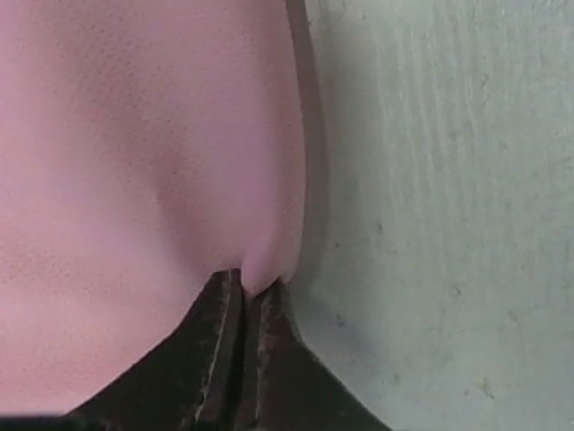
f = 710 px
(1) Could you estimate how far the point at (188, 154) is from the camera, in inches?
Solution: ~6 inches
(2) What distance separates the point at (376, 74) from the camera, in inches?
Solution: ~5 inches
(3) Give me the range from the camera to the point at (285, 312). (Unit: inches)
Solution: ~5 inches
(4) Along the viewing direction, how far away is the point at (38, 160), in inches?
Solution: ~6 inches
